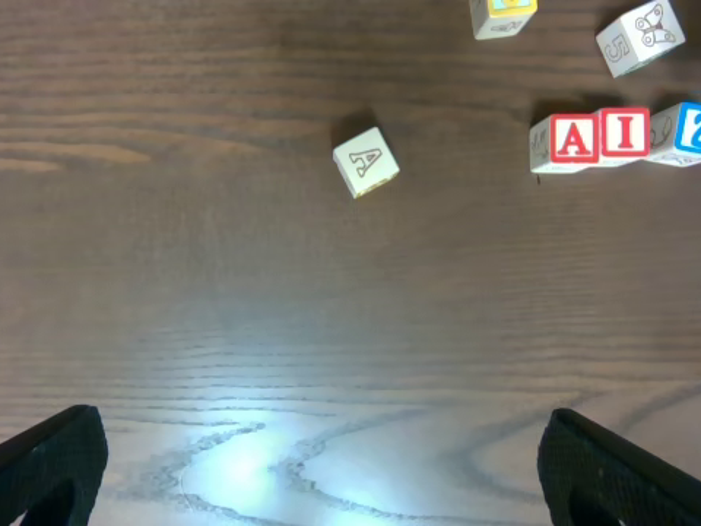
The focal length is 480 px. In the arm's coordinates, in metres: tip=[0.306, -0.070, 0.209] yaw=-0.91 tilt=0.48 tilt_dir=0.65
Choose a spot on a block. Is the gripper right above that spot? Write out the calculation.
Block: at (576, 139)
Spot straight below the gripper: (314, 321)
Offset right in the picture ≈ 0.156 m
Offset up in the picture ≈ 0.113 m
Picture right, in the arm's axes = (cos(yaw), sin(yaw)) = (cos(-0.91), sin(-0.91)) = (0.614, -0.790)
Picture up, in the arm's axes = (-sin(yaw), cos(yaw)) = (0.790, 0.614)
Move = offset right * picture right + offset up * picture up = 0.156 * (0.614, -0.790) + 0.113 * (0.790, 0.614) = (0.185, -0.054) m
Target = tip + move = (0.306, -0.070) + (0.185, -0.054) = (0.491, -0.124) m
Distance to move = sqrt(0.185^2 + (-0.054)^2) = 0.193 m
Lined up (within 0.02 m)? 0.193 >= 0.02, so no
